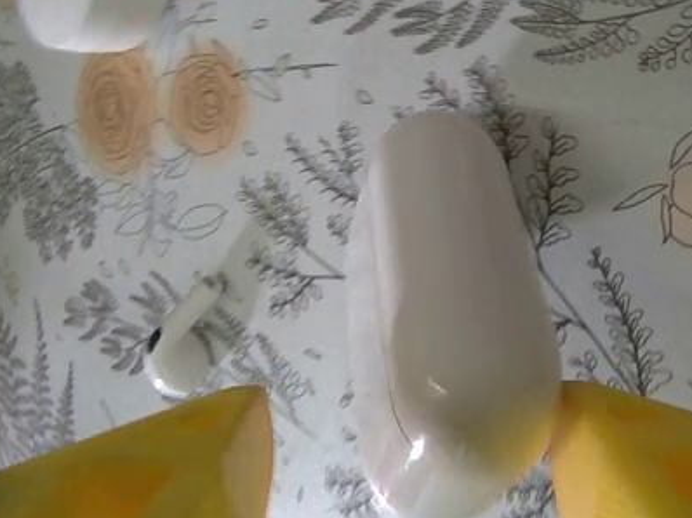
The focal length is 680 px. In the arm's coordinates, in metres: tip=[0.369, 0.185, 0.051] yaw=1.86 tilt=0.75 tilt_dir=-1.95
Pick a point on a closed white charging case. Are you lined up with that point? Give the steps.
Closed white charging case: pixel (451, 317)
Where the gripper would land if lowered straight down: (411, 418)
Offset right in the image ≈ 0.008 m
Offset up in the image ≈ 0.015 m
Image right, in the arm's axes = (cos(yaw), sin(yaw)) = (cos(1.86), sin(1.86)) = (-0.285, 0.958)
Image up, in the arm's axes = (-sin(yaw), cos(yaw)) = (-0.958, -0.285)
Move = offset right * image right + offset up * image up = 0.008 * (-0.285, 0.958) + 0.015 * (-0.958, -0.285) = (-0.017, 0.003) m
New position = tip + move = (0.369, 0.185) + (-0.017, 0.003) = (0.352, 0.188) m
Distance to move = sqrt((-0.017)^2 + 0.003^2) = 0.017 m
Lined up (within 0.02 m)? 0.017 < 0.02, so yes
